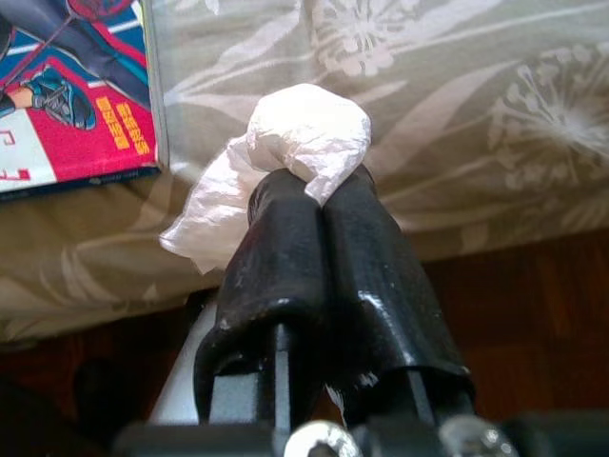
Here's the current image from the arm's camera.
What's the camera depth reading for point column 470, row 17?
It's roughly 18.4 cm from the lens.
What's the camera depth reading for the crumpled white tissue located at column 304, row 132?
It's roughly 8.0 cm from the lens.
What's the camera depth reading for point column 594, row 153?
It's roughly 22.6 cm from the lens.
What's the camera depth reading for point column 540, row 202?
It's roughly 24.3 cm from the lens.
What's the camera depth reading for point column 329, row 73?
It's roughly 19.5 cm from the lens.
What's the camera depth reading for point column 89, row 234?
It's roughly 20.2 cm from the lens.
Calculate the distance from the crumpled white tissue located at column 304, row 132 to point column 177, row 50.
~15.4 cm
